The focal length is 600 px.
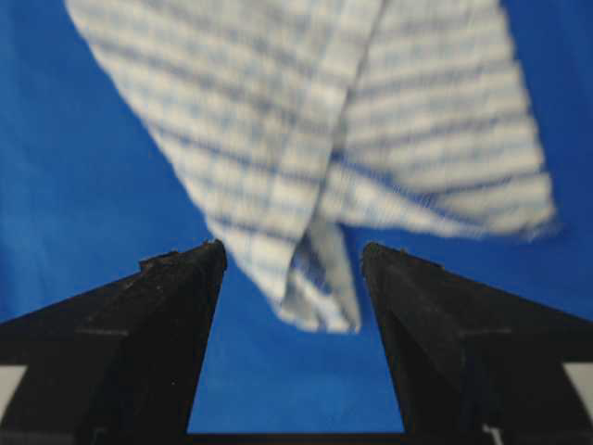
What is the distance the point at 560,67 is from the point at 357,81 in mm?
96

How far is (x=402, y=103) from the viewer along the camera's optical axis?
27.4 cm

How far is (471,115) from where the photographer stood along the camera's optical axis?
0.277m

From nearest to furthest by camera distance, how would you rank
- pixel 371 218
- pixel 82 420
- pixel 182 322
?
1. pixel 82 420
2. pixel 182 322
3. pixel 371 218

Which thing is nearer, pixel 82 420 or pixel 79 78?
pixel 82 420

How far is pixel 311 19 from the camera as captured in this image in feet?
0.895

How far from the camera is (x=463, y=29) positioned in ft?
0.929

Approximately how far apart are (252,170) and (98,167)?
72 millimetres

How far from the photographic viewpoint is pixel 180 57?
0.277 meters

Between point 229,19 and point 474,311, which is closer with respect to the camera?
point 474,311

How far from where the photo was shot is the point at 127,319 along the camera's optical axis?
0.312 feet

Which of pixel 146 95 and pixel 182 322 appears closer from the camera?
pixel 182 322

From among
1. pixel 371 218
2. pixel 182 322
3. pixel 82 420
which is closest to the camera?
pixel 82 420

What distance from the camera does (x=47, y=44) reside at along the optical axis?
0.285 metres

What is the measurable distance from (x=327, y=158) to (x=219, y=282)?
0.121 metres

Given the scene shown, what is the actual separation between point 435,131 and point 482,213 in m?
0.043

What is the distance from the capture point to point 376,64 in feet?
0.905

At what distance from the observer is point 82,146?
0.277 meters

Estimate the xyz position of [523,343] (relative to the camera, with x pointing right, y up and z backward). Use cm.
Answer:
(3.2, -1.6, -8.4)

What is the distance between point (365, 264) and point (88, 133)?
0.177 metres

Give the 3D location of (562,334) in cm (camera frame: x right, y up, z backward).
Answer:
(3.9, -1.5, -8.6)

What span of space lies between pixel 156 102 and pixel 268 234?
81mm

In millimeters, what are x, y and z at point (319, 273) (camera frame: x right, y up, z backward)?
(11, -18, -261)
